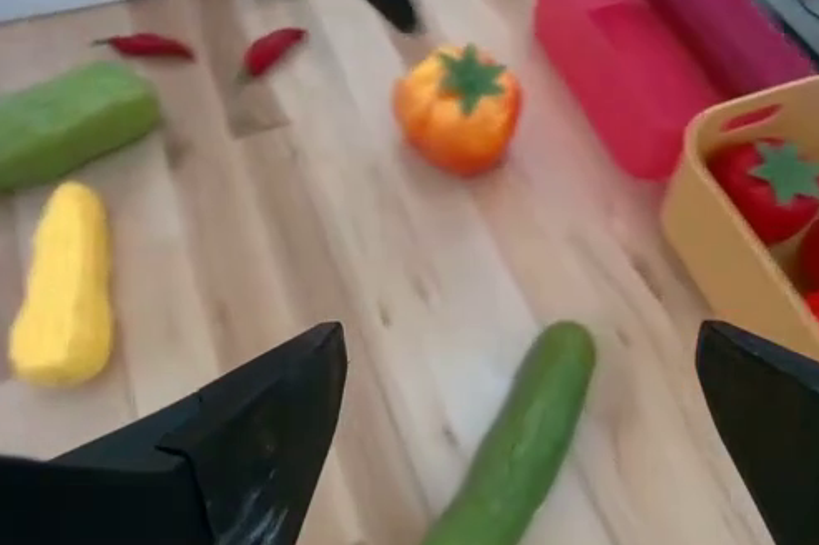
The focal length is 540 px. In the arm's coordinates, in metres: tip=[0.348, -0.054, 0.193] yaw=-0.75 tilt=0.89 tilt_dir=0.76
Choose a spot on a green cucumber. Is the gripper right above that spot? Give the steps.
Green cucumber: pixel (482, 525)
Going straight down, the gripper lands at: (471, 472)
Offset right in the image ≈ 0.004 m
Offset up in the image ≈ -0.022 m
Image right, in the arm's axes = (cos(yaw), sin(yaw)) = (cos(-0.75), sin(-0.75)) = (0.732, -0.682)
Image up, in the arm's axes = (-sin(yaw), cos(yaw)) = (0.682, 0.732)
Move = offset right × image right + offset up × image up = 0.004 × (0.732, -0.682) + (-0.022) × (0.682, 0.732) = (-0.012, -0.019) m
Target = tip + move = (0.348, -0.054) + (-0.012, -0.019) = (0.336, -0.073) m
Distance to move = √((-0.012)² + (-0.019)²) = 0.022 m
Lined up (within 0.02 m)? 0.022 ≥ 0.02, so no
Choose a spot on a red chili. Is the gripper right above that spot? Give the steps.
Red chili: pixel (268, 50)
Going straight down, the gripper lands at: (471, 472)
Offset right in the image ≈ -0.148 m
Offset up in the image ≈ 0.285 m
Image right, in the arm's axes = (cos(yaw), sin(yaw)) = (cos(-0.75), sin(-0.75)) = (0.732, -0.682)
Image up, in the arm's axes = (-sin(yaw), cos(yaw)) = (0.682, 0.732)
Move = offset right × image right + offset up × image up = -0.148 × (0.732, -0.682) + 0.285 × (0.682, 0.732) = (0.086, 0.310) m
Target = tip + move = (0.348, -0.054) + (0.086, 0.310) = (0.434, 0.256) m
Distance to move = √(0.086² + 0.310²) = 0.322 m
Lined up (within 0.02 m)? 0.322 ≥ 0.02, so no
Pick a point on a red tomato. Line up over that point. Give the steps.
Red tomato: pixel (769, 180)
Going straight down, the gripper lands at: (471, 472)
Offset right in the image ≈ 0.167 m
Offset up in the image ≈ 0.153 m
Image right, in the arm's axes = (cos(yaw), sin(yaw)) = (cos(-0.75), sin(-0.75)) = (0.732, -0.682)
Image up, in the arm's axes = (-sin(yaw), cos(yaw)) = (0.682, 0.732)
Move = offset right × image right + offset up × image up = 0.167 × (0.732, -0.682) + 0.153 × (0.682, 0.732) = (0.227, -0.002) m
Target = tip + move = (0.348, -0.054) + (0.227, -0.002) = (0.575, -0.056) m
Distance to move = √(0.227² + (-0.002)²) = 0.227 m
Lined up to begin with (within 0.02 m)? 0.227 ≥ 0.02, so no
